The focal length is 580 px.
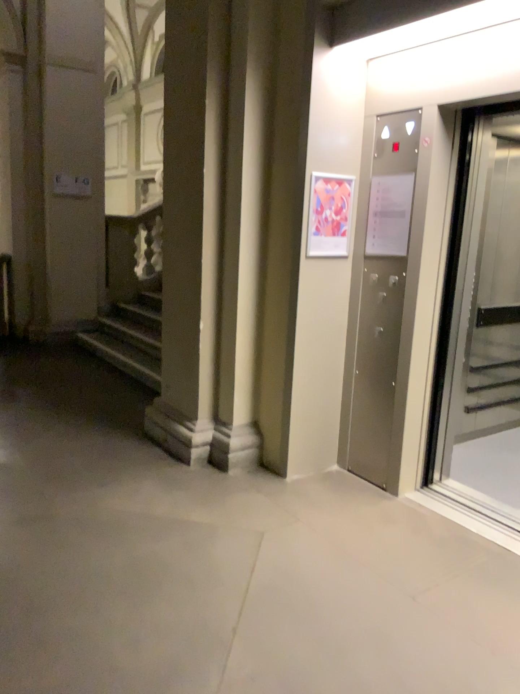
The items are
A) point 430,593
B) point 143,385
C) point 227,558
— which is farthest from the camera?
point 143,385

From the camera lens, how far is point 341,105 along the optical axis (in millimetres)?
3252

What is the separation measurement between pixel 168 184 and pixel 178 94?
53 centimetres

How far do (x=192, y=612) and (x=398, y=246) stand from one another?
2.08m

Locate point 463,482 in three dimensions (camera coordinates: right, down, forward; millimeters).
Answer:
(1268, 888, 3596)

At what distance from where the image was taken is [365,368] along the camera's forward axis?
3430 mm

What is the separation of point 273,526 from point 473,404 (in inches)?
78.6

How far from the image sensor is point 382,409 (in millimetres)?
3330

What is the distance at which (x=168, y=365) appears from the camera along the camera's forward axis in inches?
151

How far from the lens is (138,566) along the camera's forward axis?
2.52 meters

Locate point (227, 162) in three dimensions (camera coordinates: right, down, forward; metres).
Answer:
(-0.18, -1.03, 3.38)

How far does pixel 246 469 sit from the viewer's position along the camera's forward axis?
3.54 m

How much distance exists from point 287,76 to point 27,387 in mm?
3305

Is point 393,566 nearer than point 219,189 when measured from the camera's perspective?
Yes

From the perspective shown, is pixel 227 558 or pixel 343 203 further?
pixel 343 203

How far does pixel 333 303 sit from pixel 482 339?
129 cm

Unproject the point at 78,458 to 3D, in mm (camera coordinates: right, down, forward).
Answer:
(-1129, 743, 3625)

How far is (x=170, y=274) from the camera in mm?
3678

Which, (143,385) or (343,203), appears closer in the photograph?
(343,203)

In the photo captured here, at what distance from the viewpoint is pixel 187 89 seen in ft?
11.3

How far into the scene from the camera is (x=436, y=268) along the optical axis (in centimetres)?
313

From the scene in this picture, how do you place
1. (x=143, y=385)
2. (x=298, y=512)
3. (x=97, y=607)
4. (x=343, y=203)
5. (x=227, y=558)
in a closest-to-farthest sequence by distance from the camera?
(x=97, y=607), (x=227, y=558), (x=298, y=512), (x=343, y=203), (x=143, y=385)

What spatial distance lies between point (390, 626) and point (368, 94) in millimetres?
2653
